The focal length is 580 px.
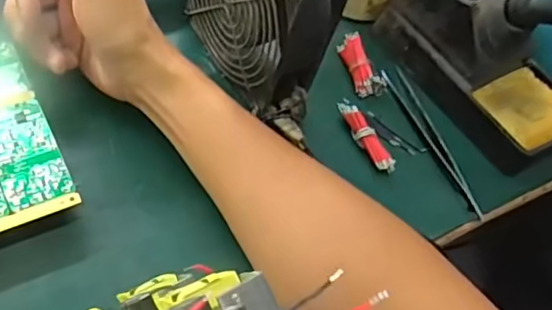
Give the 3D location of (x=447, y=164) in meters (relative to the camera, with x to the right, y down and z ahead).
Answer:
(0.111, 0.007, 0.428)

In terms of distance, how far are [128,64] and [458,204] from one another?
0.23 meters

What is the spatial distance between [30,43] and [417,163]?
0.27 metres

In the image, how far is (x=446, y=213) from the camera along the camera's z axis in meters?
0.41

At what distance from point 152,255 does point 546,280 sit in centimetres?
86.8

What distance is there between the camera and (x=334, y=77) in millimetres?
457

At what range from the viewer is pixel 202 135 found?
1.126 feet

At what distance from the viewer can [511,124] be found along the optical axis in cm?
43.6

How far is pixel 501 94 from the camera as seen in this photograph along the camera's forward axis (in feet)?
1.48

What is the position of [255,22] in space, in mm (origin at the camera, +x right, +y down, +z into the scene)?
(-16, -83, 373)

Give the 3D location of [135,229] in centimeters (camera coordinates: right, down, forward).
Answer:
(-8.9, 4.7, 35.5)

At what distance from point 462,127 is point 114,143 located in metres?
0.25

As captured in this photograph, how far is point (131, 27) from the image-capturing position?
338mm

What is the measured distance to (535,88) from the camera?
46.0cm

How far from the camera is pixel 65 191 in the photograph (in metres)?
0.33

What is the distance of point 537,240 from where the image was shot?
1.04 meters
